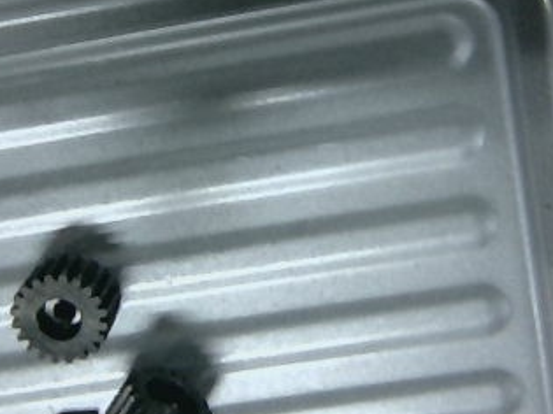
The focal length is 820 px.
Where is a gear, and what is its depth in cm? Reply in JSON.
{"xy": [64, 307], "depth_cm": 18.0}
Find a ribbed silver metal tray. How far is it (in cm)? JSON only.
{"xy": [341, 127], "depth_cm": 17.4}
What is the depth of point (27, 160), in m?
0.177
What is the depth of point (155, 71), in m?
0.174
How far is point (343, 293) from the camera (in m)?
0.179
